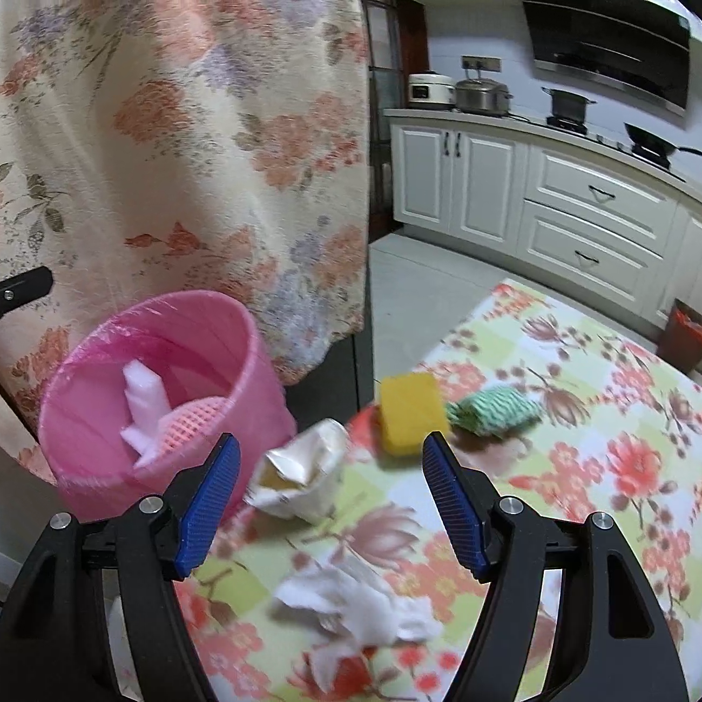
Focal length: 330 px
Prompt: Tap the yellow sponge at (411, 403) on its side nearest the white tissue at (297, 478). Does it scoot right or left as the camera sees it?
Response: right

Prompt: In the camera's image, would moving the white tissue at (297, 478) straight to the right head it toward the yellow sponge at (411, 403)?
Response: yes

